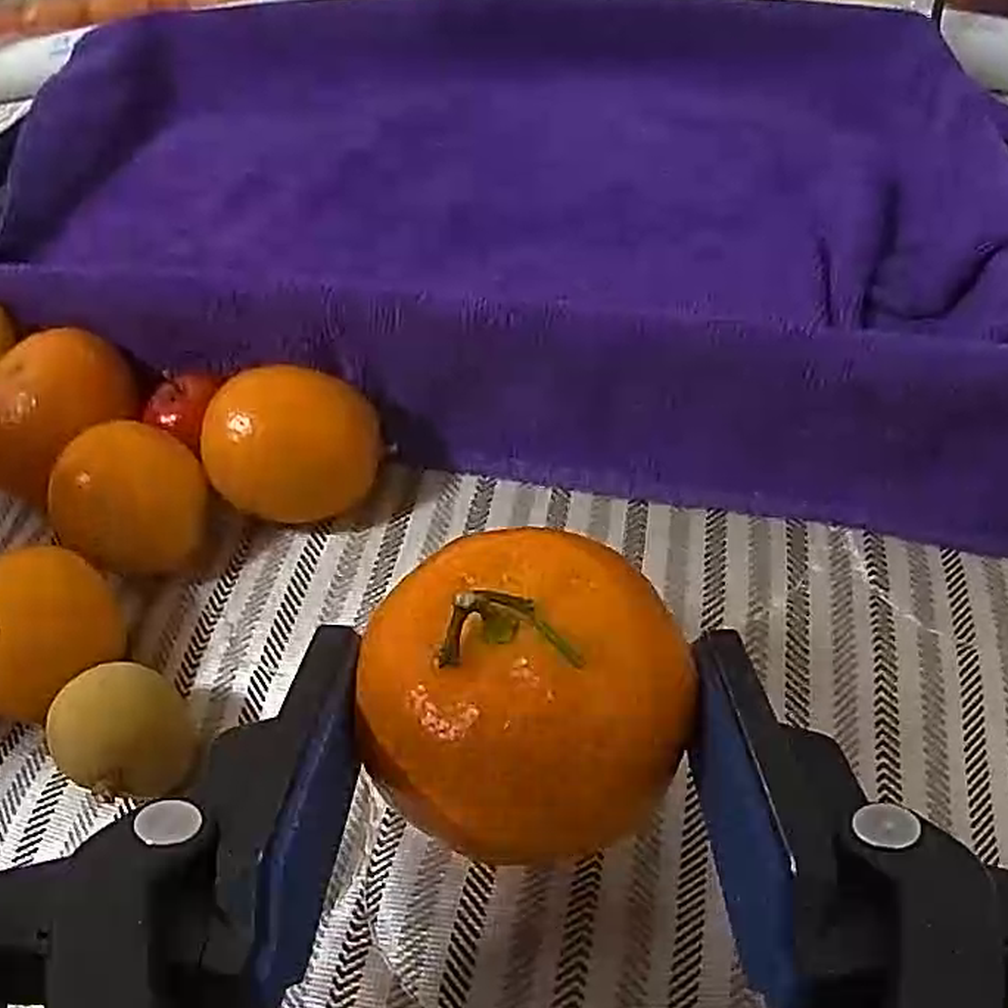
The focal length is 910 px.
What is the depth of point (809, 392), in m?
0.159
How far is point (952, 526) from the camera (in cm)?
16.2
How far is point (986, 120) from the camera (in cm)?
21.6
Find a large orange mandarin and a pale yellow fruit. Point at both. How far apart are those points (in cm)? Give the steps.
Large orange mandarin: at (526, 694), depth ≈ 9.4 cm
Pale yellow fruit: at (121, 731), depth ≈ 13.1 cm
Offset across the image ≈ 6.9 cm
Depth offset = 13.1 - 9.4 = 3.7 cm
Straight-line distance = √(offset across the image² + depth offset²) = √(6.9² + 3.7²) = 7.8 cm
